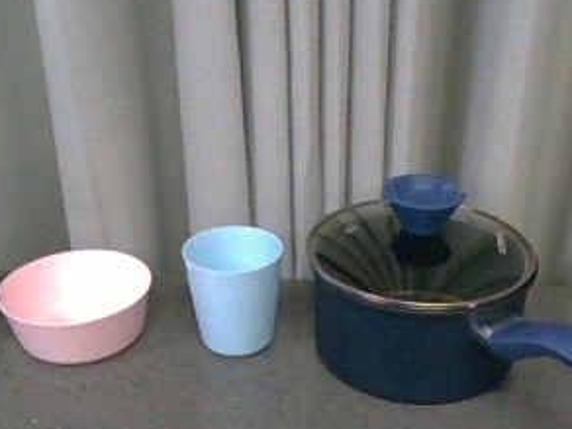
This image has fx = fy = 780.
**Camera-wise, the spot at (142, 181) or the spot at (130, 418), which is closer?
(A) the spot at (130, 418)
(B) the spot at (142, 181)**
A

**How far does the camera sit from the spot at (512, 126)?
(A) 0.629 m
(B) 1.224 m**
A

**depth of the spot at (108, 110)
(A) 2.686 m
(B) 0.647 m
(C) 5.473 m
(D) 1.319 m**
B

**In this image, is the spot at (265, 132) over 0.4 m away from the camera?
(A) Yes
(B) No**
A

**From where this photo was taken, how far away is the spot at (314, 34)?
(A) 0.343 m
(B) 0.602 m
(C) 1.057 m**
B

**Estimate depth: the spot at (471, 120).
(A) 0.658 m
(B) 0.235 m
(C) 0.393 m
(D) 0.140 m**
A

